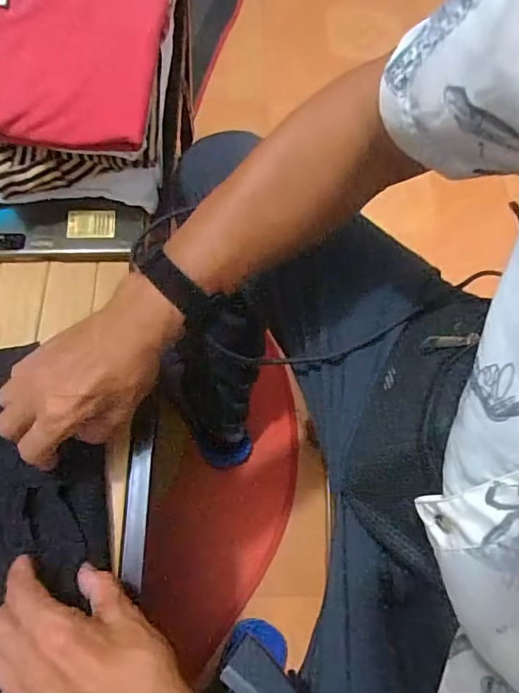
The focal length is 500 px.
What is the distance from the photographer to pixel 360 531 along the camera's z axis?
389 millimetres

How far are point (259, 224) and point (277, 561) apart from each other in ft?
1.95

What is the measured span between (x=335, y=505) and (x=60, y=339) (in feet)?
0.83

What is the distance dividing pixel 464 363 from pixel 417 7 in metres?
1.45

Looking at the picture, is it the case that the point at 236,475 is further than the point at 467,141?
Yes

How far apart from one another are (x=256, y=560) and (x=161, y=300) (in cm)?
55.7

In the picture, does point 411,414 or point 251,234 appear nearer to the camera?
point 251,234

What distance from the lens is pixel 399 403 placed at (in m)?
0.40

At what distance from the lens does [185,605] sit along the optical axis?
27.27 inches

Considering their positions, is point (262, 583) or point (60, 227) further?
point (262, 583)

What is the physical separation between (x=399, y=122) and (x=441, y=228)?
2.301 feet

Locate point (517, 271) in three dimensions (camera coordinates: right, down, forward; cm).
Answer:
(11.1, -3.2, 22.4)

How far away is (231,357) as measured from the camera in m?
0.65

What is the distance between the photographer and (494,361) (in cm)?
23.8

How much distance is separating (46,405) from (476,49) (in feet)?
1.07

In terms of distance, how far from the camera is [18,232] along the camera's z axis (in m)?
0.50

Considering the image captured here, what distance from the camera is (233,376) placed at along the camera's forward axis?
672 mm

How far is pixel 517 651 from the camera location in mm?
280

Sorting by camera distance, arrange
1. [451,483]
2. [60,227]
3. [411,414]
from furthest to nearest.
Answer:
[60,227]
[411,414]
[451,483]

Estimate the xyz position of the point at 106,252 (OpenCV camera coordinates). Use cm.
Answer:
(-16.0, -9.7, 50.7)

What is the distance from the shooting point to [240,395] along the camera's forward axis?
69.9 centimetres

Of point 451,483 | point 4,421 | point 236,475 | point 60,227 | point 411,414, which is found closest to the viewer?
point 451,483

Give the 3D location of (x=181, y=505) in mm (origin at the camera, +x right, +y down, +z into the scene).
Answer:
(-121, 245, 755)
